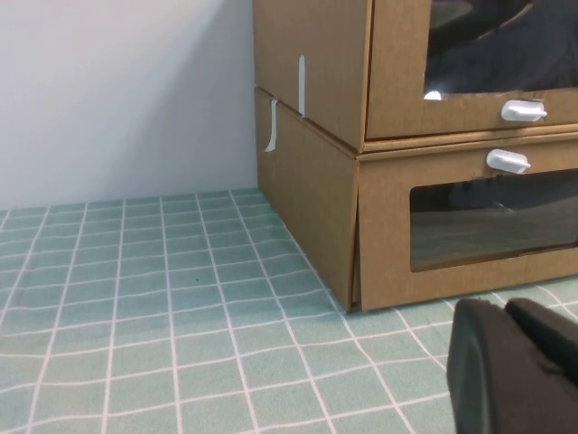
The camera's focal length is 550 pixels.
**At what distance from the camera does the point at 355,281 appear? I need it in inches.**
About 18.7 in.

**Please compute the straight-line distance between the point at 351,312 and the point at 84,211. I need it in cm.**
Somewhere around 43.6 cm.

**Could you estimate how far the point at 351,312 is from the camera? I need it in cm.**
Looks like 49.0 cm.

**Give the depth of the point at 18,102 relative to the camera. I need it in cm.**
It's roughly 71.6 cm from the lens.

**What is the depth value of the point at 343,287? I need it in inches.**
Approximately 19.3 in.

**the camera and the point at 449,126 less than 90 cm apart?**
yes

